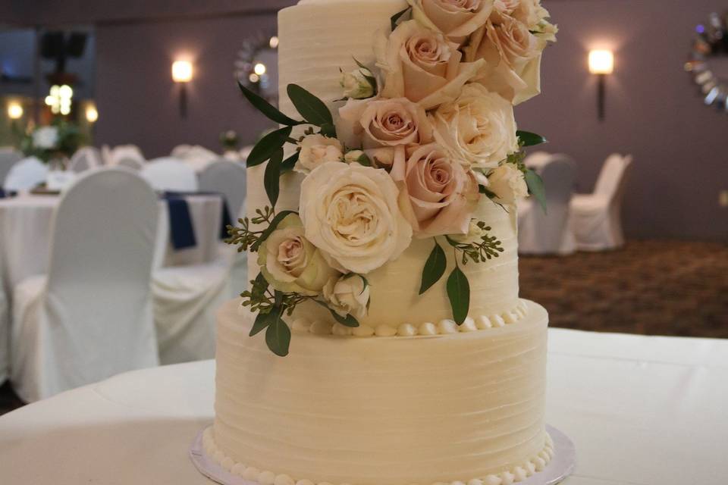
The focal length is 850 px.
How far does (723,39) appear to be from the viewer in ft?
33.1

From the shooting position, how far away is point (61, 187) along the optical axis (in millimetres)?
4262

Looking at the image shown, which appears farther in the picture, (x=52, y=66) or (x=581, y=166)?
(x=52, y=66)

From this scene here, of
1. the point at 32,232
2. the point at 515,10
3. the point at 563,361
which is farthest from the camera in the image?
the point at 32,232

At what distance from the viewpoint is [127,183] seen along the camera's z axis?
320 centimetres

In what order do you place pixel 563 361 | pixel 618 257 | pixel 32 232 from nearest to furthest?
pixel 563 361 < pixel 32 232 < pixel 618 257

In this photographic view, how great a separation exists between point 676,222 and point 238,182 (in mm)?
6814

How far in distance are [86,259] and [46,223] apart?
0.51 m

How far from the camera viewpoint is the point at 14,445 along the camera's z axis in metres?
1.01

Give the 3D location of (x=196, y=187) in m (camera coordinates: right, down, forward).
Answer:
(-1.17, -0.38, 5.91)

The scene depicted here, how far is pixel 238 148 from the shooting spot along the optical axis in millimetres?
12367

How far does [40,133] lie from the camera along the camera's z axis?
4535mm

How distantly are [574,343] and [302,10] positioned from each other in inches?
35.2

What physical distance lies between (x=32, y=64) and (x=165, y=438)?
14586mm

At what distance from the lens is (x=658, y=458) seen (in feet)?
3.17

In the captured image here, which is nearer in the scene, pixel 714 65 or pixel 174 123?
pixel 714 65

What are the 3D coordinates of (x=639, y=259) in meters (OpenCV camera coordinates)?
(2.75, 0.17, 8.45)

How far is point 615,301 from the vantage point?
19.2 ft

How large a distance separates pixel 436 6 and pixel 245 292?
34 cm

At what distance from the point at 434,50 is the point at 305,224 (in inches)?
8.3

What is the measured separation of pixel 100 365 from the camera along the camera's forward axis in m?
3.18

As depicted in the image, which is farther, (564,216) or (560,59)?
(560,59)

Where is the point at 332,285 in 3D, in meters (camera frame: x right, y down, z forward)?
(-0.03, 0.04, 0.82)
